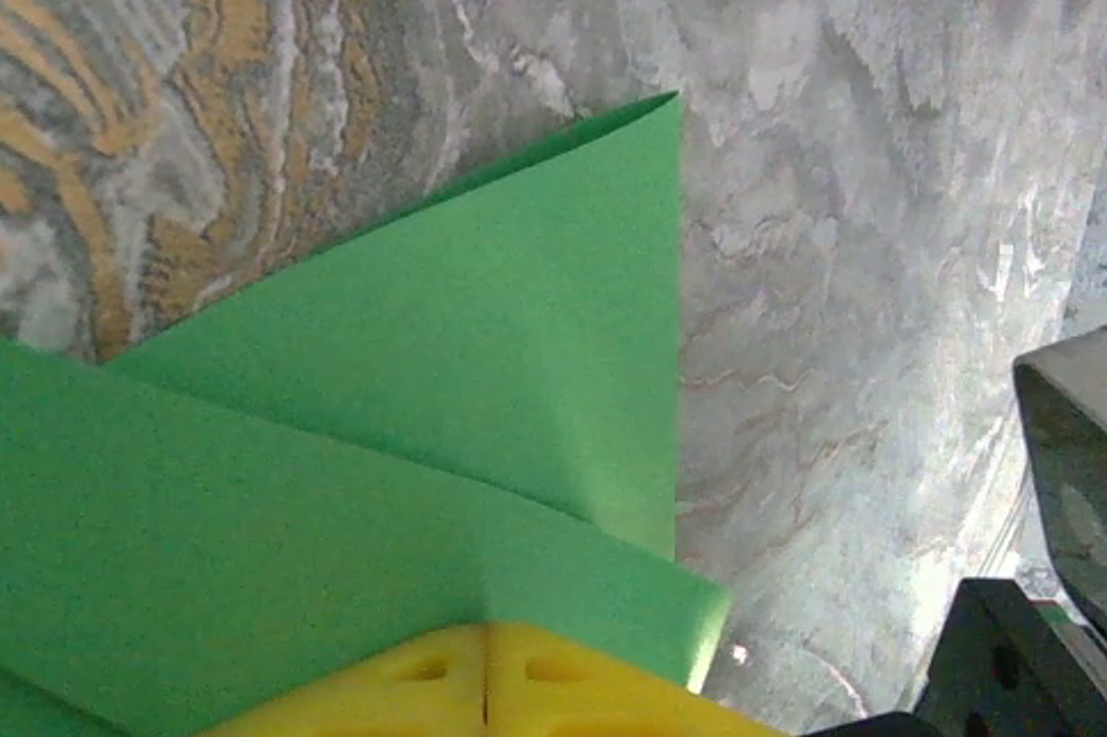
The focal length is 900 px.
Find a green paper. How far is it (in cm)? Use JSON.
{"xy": [172, 559], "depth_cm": 6.0}
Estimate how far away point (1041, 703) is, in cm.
13.0
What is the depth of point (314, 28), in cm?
6.3
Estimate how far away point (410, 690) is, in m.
0.075
